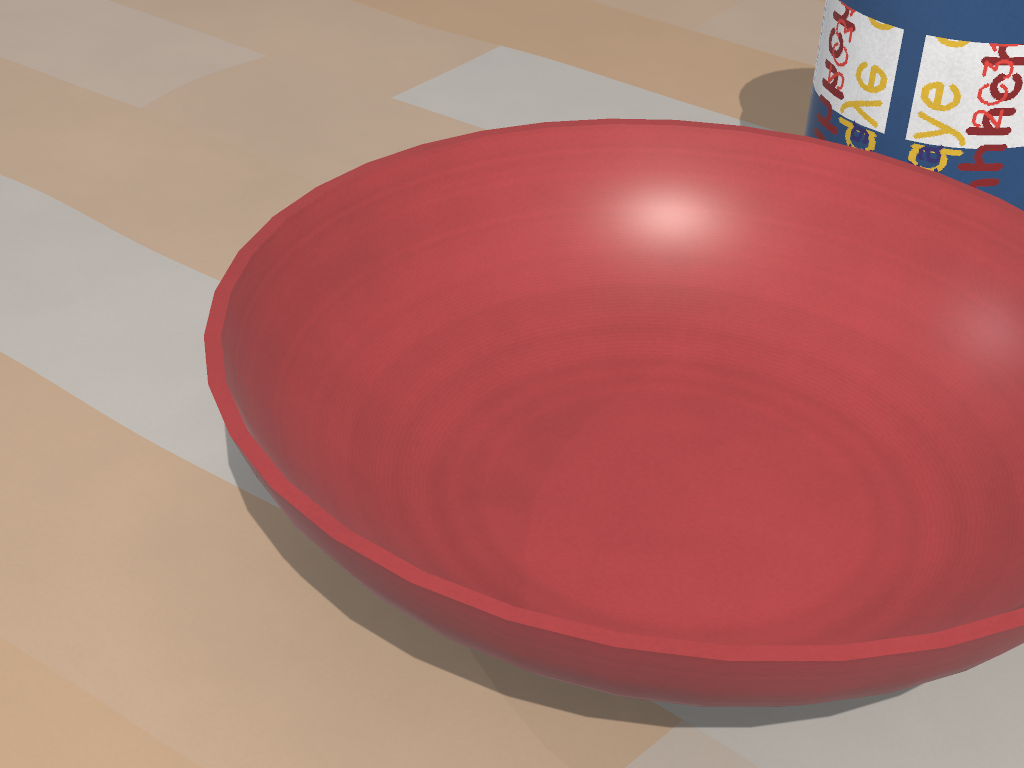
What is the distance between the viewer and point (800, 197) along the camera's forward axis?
1.137 ft

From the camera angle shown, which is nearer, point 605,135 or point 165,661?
point 165,661

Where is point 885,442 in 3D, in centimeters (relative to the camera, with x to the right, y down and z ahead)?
(7.8, 1.2, 31.6)

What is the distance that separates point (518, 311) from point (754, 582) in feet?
0.297

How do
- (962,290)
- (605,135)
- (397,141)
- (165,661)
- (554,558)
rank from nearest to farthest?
(165,661)
(554,558)
(962,290)
(605,135)
(397,141)

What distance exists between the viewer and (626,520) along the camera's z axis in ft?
0.963

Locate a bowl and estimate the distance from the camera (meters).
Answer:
(649, 404), 0.327 meters

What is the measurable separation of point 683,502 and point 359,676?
7.6 cm

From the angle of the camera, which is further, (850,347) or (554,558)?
(850,347)

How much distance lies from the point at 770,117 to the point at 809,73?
0.041 m

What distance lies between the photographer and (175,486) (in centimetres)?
30.4

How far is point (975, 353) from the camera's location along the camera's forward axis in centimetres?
31.7

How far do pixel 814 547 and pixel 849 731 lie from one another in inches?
1.70

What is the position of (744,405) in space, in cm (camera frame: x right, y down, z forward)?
(5.0, 0.5, 32.8)

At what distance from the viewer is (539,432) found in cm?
31.7

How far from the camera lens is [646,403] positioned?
32.7 cm

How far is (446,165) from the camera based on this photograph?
0.337 m

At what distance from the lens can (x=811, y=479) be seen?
30.7 centimetres
